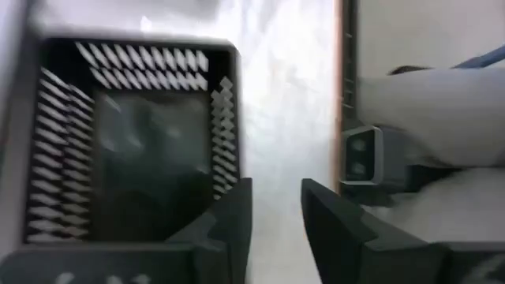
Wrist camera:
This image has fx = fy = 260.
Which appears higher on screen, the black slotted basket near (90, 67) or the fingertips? The black slotted basket near (90, 67) is higher in the camera image.
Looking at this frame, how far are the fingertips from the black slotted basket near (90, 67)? The black slotted basket near (90, 67) is 16.1 cm away.
